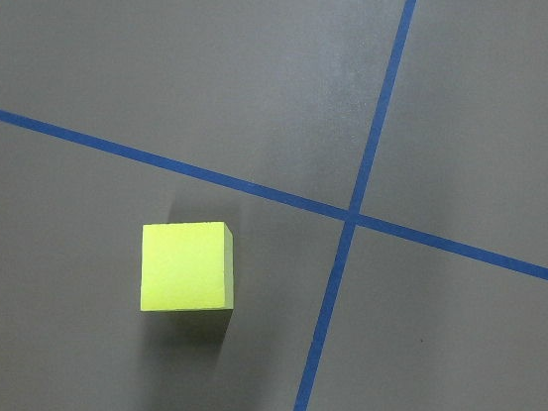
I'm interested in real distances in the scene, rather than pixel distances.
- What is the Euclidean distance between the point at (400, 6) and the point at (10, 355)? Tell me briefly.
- Looks like 18.6 inches.
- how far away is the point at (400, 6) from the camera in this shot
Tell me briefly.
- The depth is 17.6 inches.
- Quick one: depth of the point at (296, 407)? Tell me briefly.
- Around 14.3 inches.
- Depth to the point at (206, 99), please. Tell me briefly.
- 16.8 inches or so.
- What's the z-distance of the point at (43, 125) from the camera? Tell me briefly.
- It's about 16.7 inches away.
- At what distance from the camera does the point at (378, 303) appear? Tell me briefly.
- About 15.0 inches from the camera.
